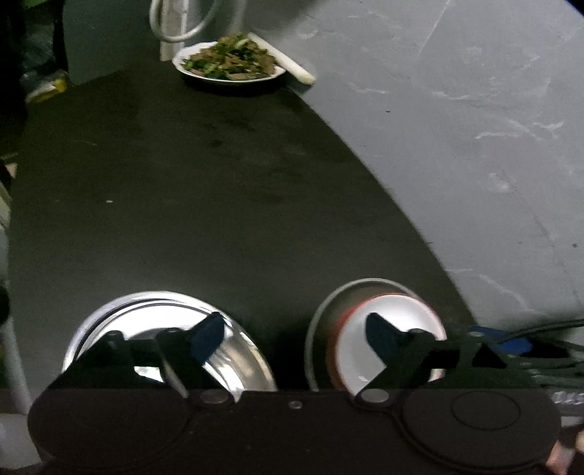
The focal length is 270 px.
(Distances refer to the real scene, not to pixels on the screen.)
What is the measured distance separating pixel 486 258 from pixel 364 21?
34.9cm

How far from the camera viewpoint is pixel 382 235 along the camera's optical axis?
32.2cm

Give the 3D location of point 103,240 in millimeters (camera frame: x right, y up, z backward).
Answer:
(-194, 9, -226)

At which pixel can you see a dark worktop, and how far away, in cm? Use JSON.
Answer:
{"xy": [204, 205], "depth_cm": 27.7}

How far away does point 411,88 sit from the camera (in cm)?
26.6

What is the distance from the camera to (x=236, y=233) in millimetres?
271

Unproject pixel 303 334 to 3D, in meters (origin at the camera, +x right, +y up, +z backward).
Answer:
(0.008, -0.078, -0.240)

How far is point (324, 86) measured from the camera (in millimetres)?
380

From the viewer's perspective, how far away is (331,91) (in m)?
0.374

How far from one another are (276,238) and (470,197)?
0.753 ft

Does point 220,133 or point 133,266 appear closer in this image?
point 133,266

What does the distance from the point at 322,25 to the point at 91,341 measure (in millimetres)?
494

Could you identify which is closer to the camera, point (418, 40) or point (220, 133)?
point (418, 40)

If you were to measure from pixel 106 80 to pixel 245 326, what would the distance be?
19.90 inches

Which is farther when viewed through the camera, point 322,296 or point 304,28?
point 304,28

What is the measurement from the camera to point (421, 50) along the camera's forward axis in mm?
227

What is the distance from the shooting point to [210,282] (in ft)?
0.786

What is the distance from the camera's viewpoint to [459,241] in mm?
299
